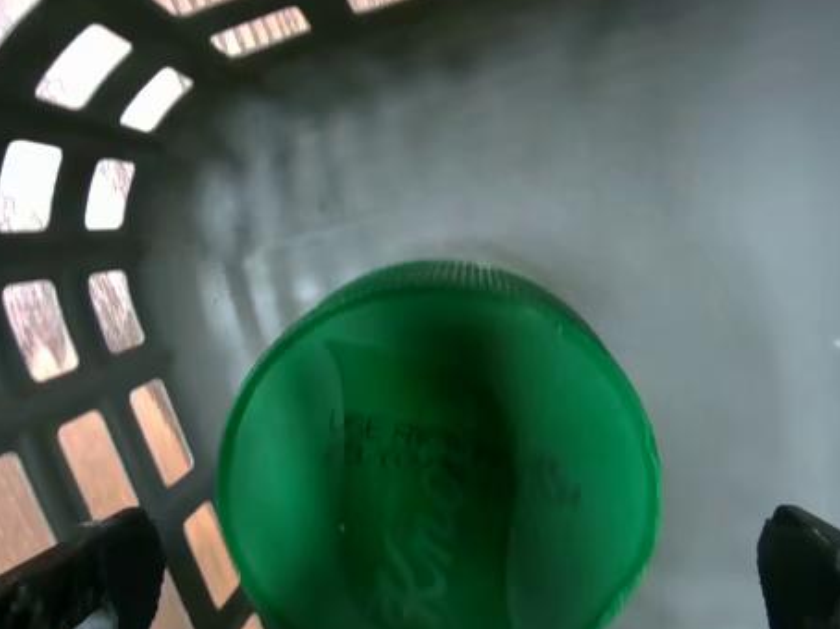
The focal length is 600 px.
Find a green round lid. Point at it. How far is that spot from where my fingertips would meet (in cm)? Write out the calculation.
Where the fingertips would meet: at (457, 541), depth ~ 9.5 cm
Green round lid: at (439, 474), depth ~ 8.6 cm
Forward = object depth - fingertip depth = 8.6 - 9.5 = -0.9 cm
Right of the fingertips ~ -0.2 cm
Down from the fingertips ~ -1.3 cm
Straight-line distance = sqrt(forward**2 + right**2 + down**2) = sqrt((-0.9)**2 + (-0.2)**2 + (-1.3)**2) = 1.6 cm
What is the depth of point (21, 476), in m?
0.11
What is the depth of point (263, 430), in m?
0.09
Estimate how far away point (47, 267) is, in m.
0.12
